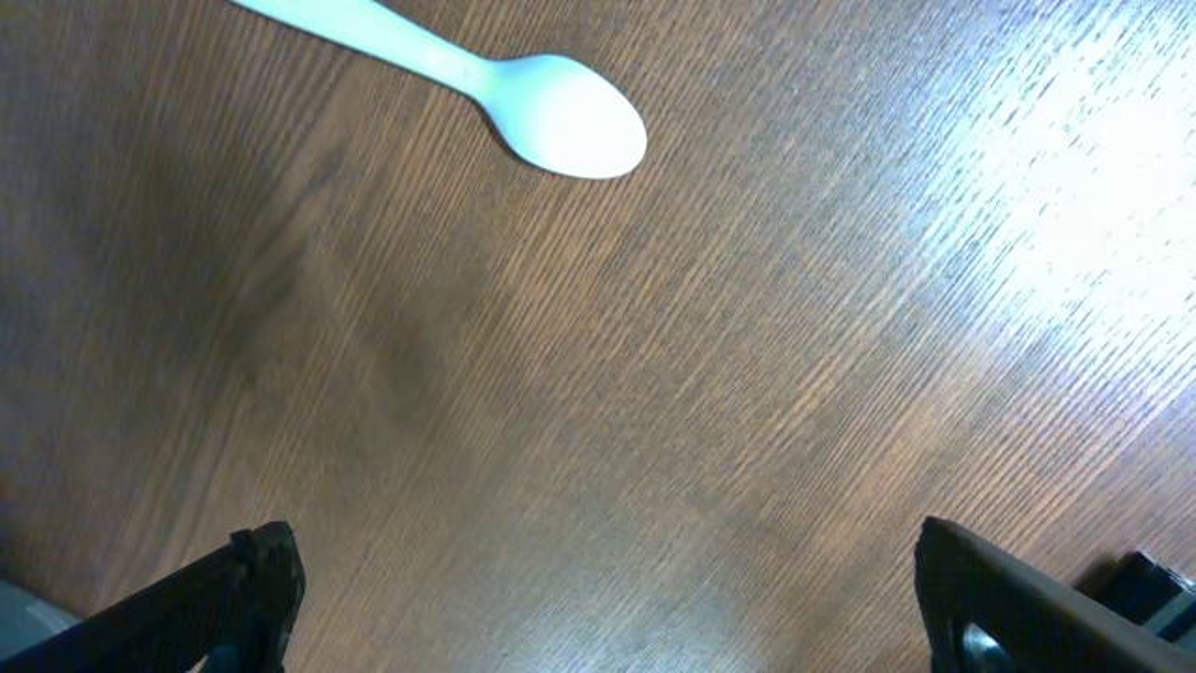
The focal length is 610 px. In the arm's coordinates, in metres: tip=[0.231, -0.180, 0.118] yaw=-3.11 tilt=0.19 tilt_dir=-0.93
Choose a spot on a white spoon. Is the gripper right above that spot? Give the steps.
White spoon: at (567, 120)
Where the gripper would land: (634, 337)
Offset right in the image: about -0.022 m
Offset up in the image: about 0.073 m
Image right, in the arm's axes = (cos(yaw), sin(yaw)) = (cos(-3.11), sin(-3.11)) = (-1.000, -0.032)
Image up, in the arm's axes = (-sin(yaw), cos(yaw)) = (0.032, -1.000)
Move = offset right * image right + offset up * image up = -0.022 * (-1.000, -0.032) + 0.073 * (0.032, -1.000) = (0.024, -0.072) m
New position = tip + move = (0.231, -0.180) + (0.024, -0.072) = (0.255, -0.252) m
Distance to move = sqrt(0.024^2 + (-0.072)^2) = 0.076 m
Lined up (within 0.02 m)? 0.076 >= 0.02, so no
